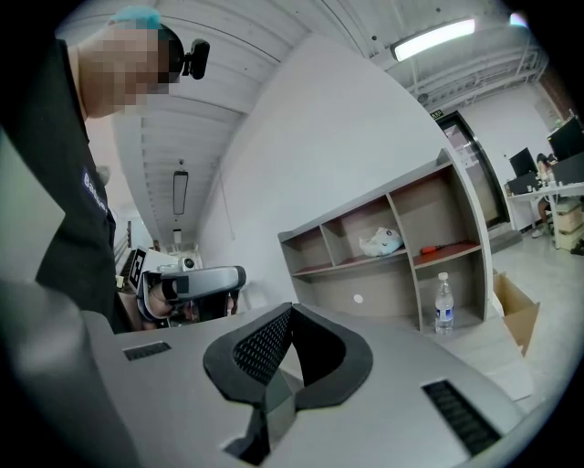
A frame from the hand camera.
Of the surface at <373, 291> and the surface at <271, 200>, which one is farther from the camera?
The surface at <271, 200>
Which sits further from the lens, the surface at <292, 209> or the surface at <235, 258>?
The surface at <235, 258>
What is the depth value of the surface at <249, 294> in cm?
150cm
